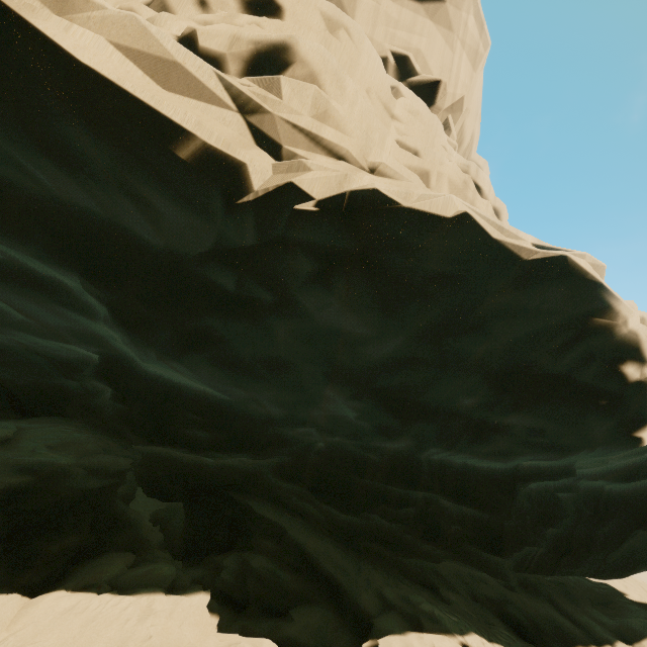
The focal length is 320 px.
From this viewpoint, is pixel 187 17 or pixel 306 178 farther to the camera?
pixel 187 17

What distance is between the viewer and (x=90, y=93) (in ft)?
12.3

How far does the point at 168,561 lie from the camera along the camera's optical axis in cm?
719

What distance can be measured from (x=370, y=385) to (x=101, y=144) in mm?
5842

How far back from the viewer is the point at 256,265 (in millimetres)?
4934

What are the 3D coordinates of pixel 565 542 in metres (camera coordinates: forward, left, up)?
(11.90, -8.91, -8.05)

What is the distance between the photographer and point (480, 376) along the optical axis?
6512 millimetres

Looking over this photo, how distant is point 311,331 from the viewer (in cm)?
585

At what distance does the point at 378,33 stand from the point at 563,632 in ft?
85.0

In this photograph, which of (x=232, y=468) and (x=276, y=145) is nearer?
(x=276, y=145)

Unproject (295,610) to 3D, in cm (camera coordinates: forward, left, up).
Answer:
(882, 76, -781)

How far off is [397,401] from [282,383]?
2544 mm

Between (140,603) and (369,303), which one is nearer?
(369,303)

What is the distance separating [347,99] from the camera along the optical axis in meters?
6.27

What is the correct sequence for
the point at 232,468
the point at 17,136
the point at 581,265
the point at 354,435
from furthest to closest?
the point at 232,468 → the point at 354,435 → the point at 581,265 → the point at 17,136

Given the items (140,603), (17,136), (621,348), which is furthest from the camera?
(621,348)

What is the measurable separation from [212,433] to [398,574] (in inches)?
354

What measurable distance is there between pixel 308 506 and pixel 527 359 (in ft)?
35.1

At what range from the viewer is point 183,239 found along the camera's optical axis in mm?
5250

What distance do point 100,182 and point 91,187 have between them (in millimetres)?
217

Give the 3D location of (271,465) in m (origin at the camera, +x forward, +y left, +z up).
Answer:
(11.48, 1.85, -5.04)

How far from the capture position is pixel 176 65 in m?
4.16

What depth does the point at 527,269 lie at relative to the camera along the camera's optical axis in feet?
16.1
